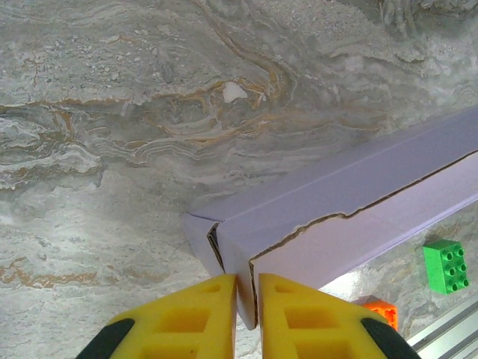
How far left or right should I steer the arm to line up with the box at x=374, y=211, in inches? Reply in plain English.
Should be 2.0 inches right.
How far back from the lens is the green brick, in inches? Reply in plain English.
It's roughly 11.7 inches from the lens.
The green brick: left or right of the hand? Reply in plain English.
That's right.
